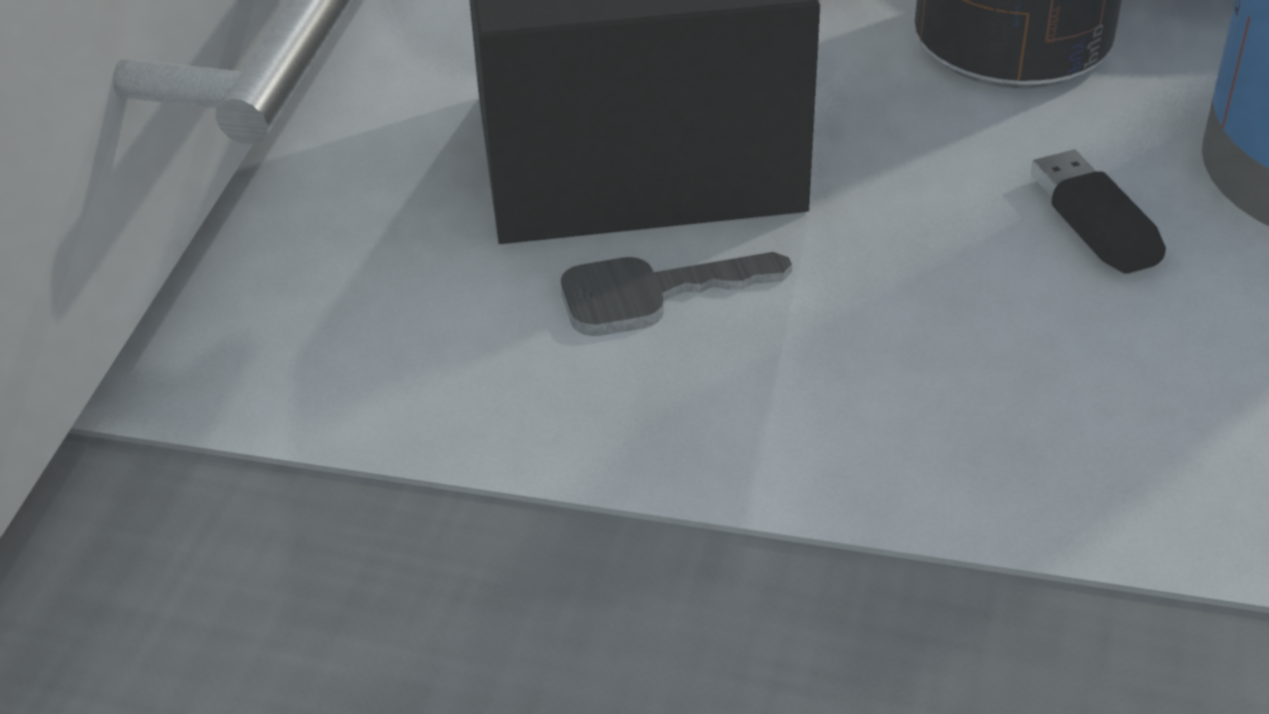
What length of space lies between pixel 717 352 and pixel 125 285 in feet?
0.420

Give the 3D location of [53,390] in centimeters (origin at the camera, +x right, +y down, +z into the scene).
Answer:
(-11.5, 0.7, 35.5)

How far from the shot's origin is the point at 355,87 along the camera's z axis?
47.6 centimetres

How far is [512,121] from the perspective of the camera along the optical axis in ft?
1.319

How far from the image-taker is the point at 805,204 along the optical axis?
43.0cm

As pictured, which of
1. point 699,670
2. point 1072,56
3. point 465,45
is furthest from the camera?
point 465,45

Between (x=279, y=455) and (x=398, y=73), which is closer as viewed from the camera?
(x=279, y=455)

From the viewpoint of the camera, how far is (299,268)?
1.383 feet

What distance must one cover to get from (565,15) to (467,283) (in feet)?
0.220

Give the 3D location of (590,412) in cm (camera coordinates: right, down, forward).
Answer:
(-0.9, 1.2, 38.4)

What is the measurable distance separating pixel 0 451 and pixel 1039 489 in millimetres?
204

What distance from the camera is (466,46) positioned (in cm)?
49.0

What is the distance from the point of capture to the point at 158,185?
389mm

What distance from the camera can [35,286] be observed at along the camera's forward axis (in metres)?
0.343

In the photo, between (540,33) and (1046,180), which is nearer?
(540,33)

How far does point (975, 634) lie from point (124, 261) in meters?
0.191

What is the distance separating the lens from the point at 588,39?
1.281 ft
